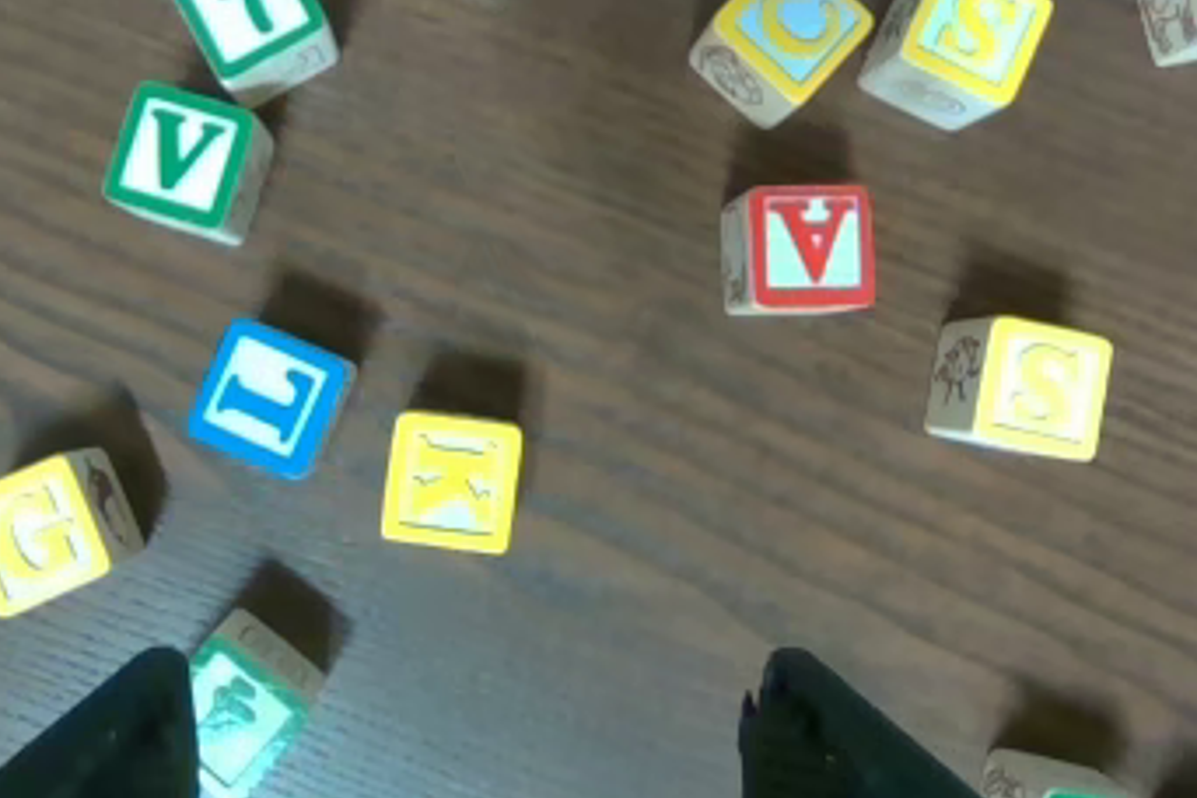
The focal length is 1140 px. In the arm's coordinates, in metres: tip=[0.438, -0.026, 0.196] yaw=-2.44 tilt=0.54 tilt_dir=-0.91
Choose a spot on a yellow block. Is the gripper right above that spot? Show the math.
Yellow block: pixel (460, 453)
Where the gripper would land: (437, 522)
Offset right in the picture ≈ 0.006 m
Offset up in the picture ≈ 0.016 m
Picture right, in the arm's axes = (cos(yaw), sin(yaw)) = (cos(-2.44), sin(-2.44)) = (-0.764, -0.645)
Picture up, in the arm's axes = (-sin(yaw), cos(yaw)) = (0.645, -0.764)
Move = offset right · picture right + offset up · picture up = 0.006 · (-0.764, -0.645) + 0.016 · (0.645, -0.764) = (0.006, -0.016) m
New position = tip + move = (0.438, -0.026) + (0.006, -0.016) = (0.444, -0.042) m
Distance to move = √(0.006² + (-0.016)²) = 0.017 m
Lined up (within 0.02 m)? 0.017 < 0.02, so yes
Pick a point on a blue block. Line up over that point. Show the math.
Blue block: pixel (271, 397)
Where the gripper would land: (437, 522)
Offset right in the picture ≈ -0.039 m
Offset up in the picture ≈ 0.029 m
Picture right, in the arm's axes = (cos(yaw), sin(yaw)) = (cos(-2.44), sin(-2.44)) = (-0.764, -0.645)
Picture up, in the arm's axes = (-sin(yaw), cos(yaw)) = (0.645, -0.764)
Move = offset right · picture right + offset up · picture up = -0.039 · (-0.764, -0.645) + 0.029 · (0.645, -0.764) = (0.049, 0.003) m
New position = tip + move = (0.438, -0.026) + (0.049, 0.003) = (0.487, -0.023) m
Distance to move = √(0.049² + 0.003²) = 0.049 m
Lined up to begin with (within 0.02 m)? 0.049 ≥ 0.02, so no
